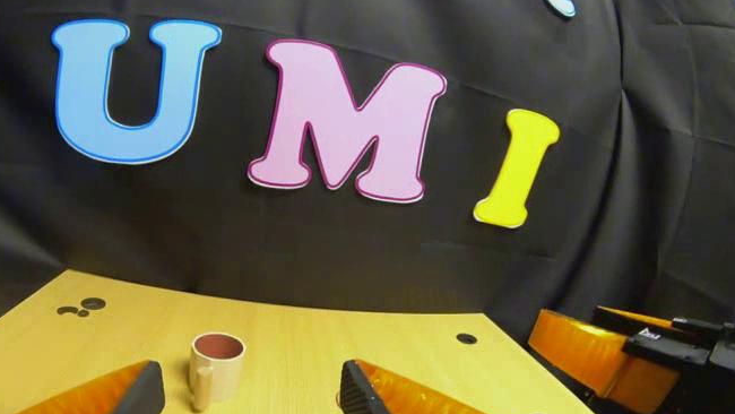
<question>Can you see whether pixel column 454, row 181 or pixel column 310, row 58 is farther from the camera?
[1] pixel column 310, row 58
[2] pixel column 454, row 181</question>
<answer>2</answer>
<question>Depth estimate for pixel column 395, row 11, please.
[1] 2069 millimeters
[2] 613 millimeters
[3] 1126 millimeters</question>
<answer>2</answer>
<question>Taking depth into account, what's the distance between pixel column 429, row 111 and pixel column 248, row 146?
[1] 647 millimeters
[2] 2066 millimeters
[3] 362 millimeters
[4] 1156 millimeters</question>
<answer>3</answer>
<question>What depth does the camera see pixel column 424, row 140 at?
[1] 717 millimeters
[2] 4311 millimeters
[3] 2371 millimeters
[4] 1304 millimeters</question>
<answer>1</answer>
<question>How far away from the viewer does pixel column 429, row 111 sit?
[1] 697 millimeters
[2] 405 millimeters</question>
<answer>1</answer>
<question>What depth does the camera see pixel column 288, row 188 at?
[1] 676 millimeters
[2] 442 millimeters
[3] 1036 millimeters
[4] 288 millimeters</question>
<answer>1</answer>
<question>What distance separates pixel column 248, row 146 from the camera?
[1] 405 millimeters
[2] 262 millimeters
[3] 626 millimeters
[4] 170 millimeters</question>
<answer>3</answer>
